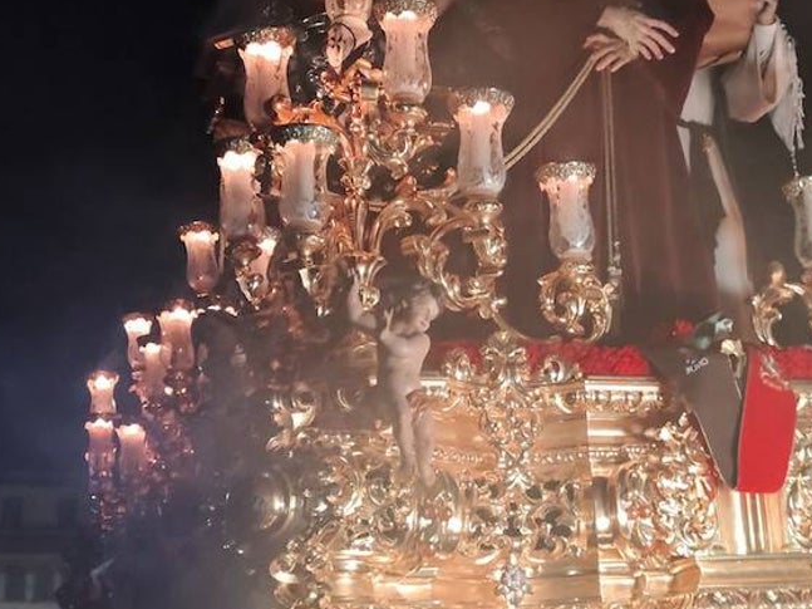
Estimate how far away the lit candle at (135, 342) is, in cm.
921.9
